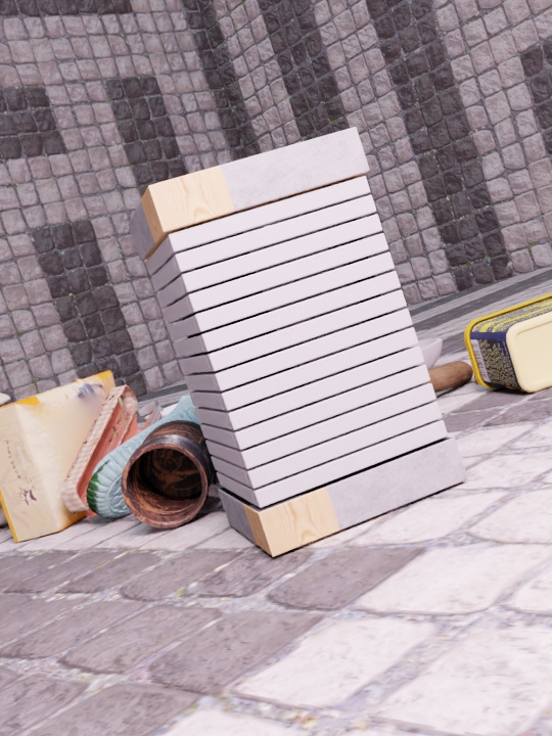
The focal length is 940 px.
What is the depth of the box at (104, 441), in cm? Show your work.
Edge pixels: (133, 391), (73, 513)
Physical span ≈ 14.8 cm
Apparent span = √((133 − 73)² + (513 − 391)²) = 136 px
Depth = focal length × physical span ÷ apparent span = 940 × 14.8 ÷ 136 = 102.3 cm
